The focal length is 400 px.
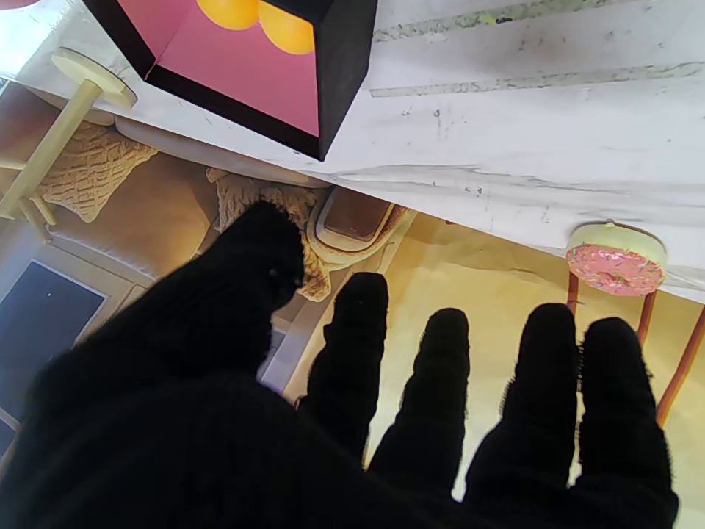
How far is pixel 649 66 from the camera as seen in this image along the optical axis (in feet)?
0.604

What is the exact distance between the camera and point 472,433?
473 millimetres

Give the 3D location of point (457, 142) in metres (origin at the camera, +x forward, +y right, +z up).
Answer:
(0.320, 0.086, 0.099)

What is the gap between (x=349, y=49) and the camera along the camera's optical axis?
0.672 ft

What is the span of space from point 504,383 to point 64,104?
942 millimetres

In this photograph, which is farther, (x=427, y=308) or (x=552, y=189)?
(x=427, y=308)

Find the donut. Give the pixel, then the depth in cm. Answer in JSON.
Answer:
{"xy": [616, 261], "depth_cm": 32.7}

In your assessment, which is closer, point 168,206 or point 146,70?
point 146,70

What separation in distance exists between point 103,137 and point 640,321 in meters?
0.978

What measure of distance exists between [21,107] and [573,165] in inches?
40.16

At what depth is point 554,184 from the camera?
314 mm

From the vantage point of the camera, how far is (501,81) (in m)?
0.237

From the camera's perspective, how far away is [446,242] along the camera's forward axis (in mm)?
571

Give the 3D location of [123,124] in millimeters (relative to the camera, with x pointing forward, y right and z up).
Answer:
(808, -435, 268)

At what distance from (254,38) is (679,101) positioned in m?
0.260

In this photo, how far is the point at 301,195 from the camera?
667 mm

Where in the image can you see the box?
[341, 67]

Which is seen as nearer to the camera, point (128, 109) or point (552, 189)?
point (552, 189)

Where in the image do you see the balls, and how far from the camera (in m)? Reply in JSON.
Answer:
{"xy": [286, 25], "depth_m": 0.223}

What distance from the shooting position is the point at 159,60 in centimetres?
27.3
